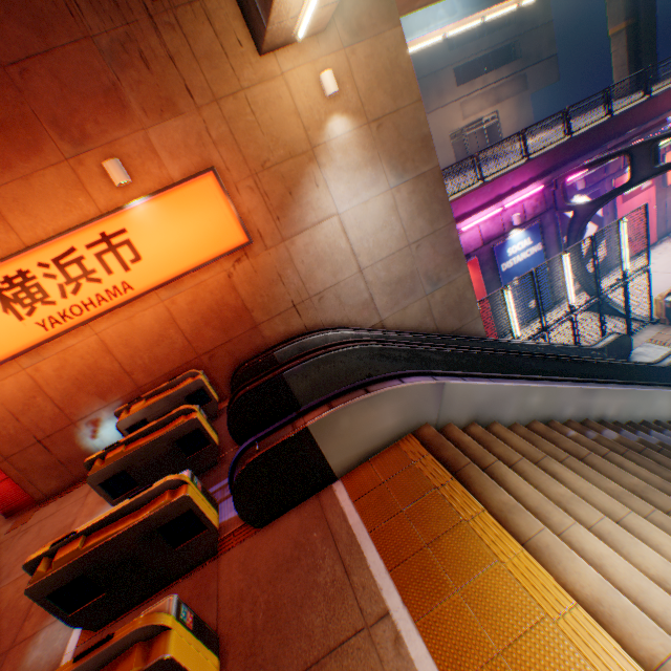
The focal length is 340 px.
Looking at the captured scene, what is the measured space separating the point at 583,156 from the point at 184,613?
20.2 m

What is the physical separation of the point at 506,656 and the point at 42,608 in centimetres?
621

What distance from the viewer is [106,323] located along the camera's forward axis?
7164mm

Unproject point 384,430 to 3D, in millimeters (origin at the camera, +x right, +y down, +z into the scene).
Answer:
(687, 1337, 4727)

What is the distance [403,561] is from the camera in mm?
3391

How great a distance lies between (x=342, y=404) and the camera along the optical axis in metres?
4.46

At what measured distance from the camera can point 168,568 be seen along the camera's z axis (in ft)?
13.9

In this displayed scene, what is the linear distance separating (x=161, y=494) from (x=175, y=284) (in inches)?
184

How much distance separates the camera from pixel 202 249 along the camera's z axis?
283 inches

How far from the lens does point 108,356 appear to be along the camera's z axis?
7344 millimetres

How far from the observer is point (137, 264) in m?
6.89

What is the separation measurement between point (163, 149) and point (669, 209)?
24.1 metres

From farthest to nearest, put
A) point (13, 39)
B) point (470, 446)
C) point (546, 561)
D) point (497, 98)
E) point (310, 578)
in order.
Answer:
point (497, 98) → point (13, 39) → point (470, 446) → point (310, 578) → point (546, 561)

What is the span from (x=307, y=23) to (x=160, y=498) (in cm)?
800

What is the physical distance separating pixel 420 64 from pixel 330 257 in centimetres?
3427

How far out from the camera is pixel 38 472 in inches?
296

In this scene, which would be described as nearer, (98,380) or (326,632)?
(326,632)

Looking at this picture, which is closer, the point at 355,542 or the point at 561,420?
the point at 355,542

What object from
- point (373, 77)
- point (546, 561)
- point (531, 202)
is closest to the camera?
point (546, 561)

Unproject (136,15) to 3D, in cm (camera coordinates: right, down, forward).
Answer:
(-357, -576, 603)

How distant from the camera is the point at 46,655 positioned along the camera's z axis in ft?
13.6

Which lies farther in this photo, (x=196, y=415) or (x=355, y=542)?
(x=196, y=415)

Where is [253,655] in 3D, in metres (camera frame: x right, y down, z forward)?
(-0.79, 3.07, 3.22)
